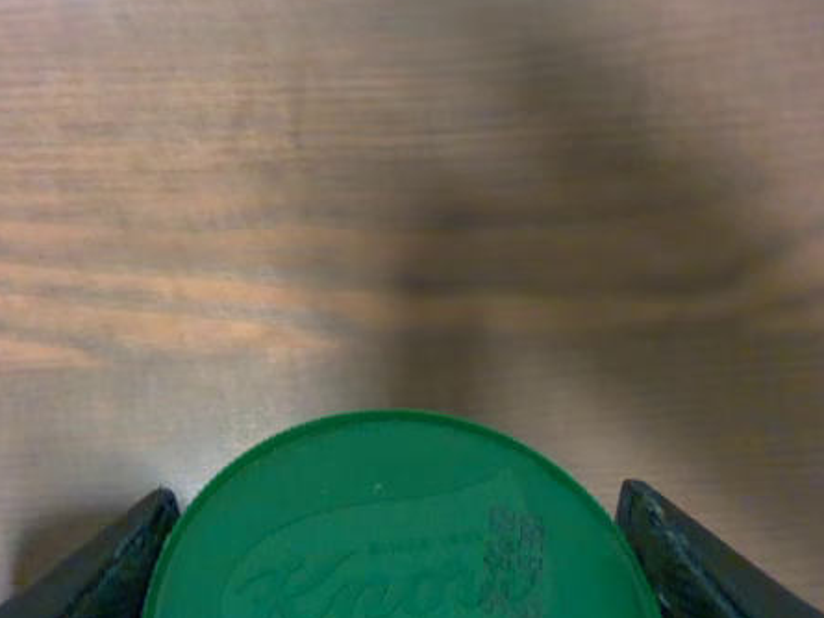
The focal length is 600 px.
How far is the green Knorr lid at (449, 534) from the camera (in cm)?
7.0
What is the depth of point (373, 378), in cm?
22.7
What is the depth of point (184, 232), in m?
0.235
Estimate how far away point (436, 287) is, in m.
0.232
